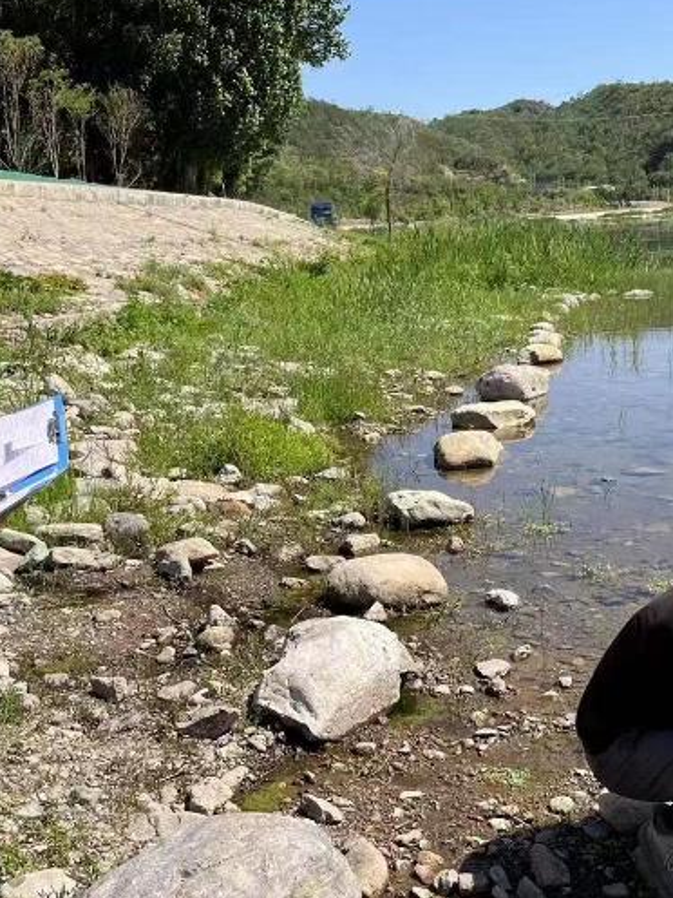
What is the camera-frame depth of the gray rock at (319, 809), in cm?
368.4
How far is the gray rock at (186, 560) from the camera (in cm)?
585.5
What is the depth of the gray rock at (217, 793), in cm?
374.5
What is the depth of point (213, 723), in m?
4.223
